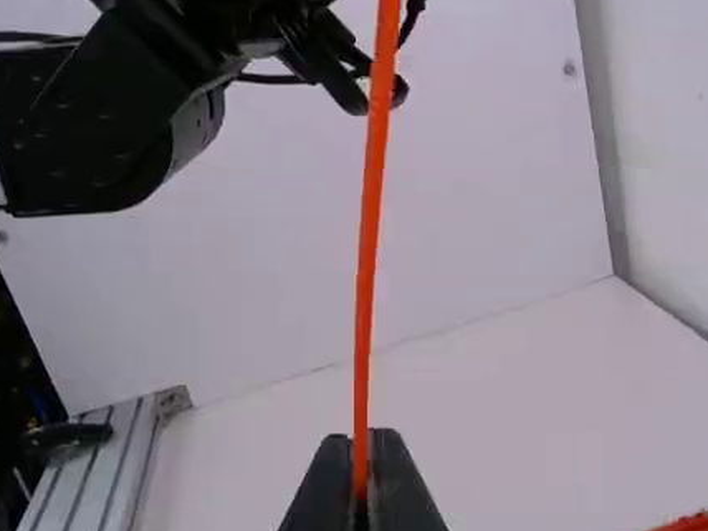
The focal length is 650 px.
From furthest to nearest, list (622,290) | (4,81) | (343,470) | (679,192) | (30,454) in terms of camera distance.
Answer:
1. (622,290)
2. (30,454)
3. (679,192)
4. (4,81)
5. (343,470)

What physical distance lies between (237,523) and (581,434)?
358 millimetres

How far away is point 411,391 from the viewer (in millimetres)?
797

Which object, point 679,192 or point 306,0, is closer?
point 306,0

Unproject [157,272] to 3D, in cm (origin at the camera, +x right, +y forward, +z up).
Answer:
(-24.7, 82.2, -0.8)

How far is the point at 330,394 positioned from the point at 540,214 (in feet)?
1.202

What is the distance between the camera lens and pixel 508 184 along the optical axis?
847 millimetres

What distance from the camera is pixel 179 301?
2.755ft

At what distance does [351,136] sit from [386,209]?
10.5 centimetres

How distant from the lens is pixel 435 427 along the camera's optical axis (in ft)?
2.373

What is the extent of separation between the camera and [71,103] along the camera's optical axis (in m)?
0.205

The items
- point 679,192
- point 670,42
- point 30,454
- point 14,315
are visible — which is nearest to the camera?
point 670,42

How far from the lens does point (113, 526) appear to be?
0.663 metres

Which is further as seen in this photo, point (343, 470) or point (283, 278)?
point (283, 278)

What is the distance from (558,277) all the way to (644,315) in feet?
0.423

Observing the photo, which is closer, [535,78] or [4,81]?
[4,81]

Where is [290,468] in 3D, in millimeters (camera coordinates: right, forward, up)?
(-70, 725, -222)

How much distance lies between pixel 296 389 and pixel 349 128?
0.348 m

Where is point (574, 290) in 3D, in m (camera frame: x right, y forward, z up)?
(0.312, 0.915, -0.035)

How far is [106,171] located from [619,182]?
79.8 centimetres

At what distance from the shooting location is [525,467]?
0.635 meters

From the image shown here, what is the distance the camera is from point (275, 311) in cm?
86.2

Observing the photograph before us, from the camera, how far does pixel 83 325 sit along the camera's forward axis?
83.6cm
